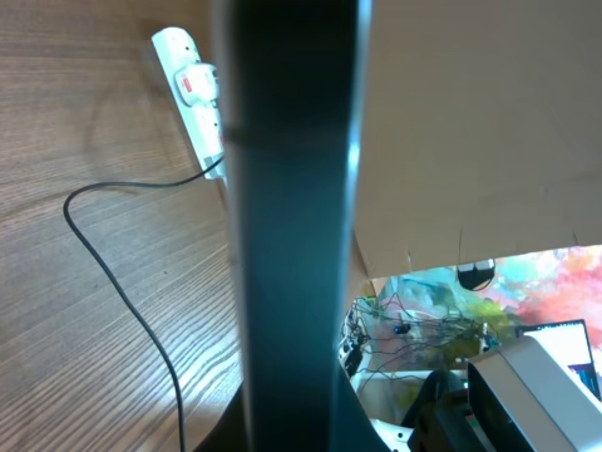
The difference in camera distance, the point at (497, 77) minus the point at (34, 247), is 37 centimetres.
The depth of the point at (187, 259) is 51 centimetres.
The point at (583, 69) appears at a camera distance of 69 centimetres.
The point at (378, 26) sits 78 centimetres from the camera.
The distance from the camera to the point at (80, 171) is 41 centimetres.
From the viewpoint of this photo, the point at (439, 112) is 80 centimetres away.
